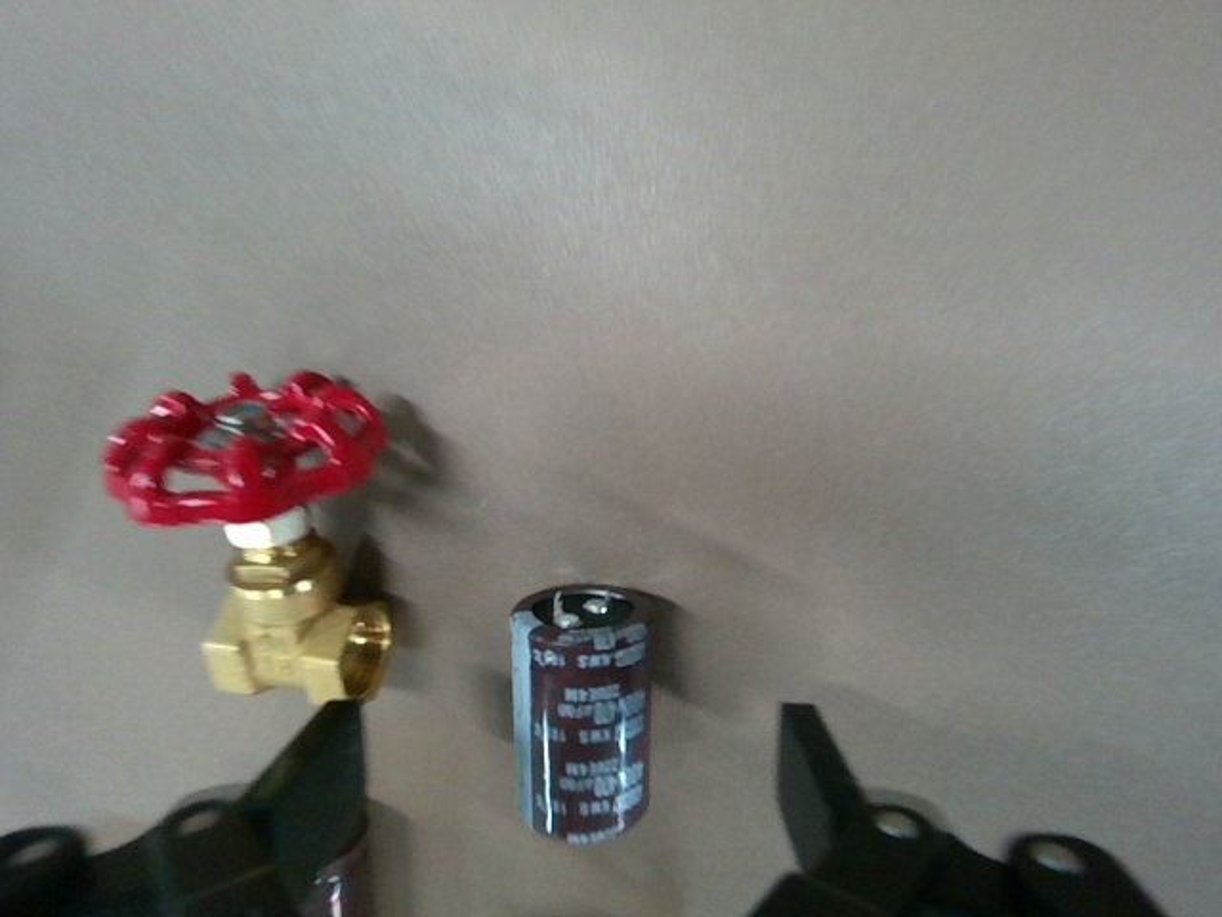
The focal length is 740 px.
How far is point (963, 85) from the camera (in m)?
0.136
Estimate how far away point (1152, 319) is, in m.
0.138
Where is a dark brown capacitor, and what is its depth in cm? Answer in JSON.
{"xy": [587, 711], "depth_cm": 14.6}
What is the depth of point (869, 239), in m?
0.144
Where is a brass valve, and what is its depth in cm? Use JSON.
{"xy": [258, 516], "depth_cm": 13.2}
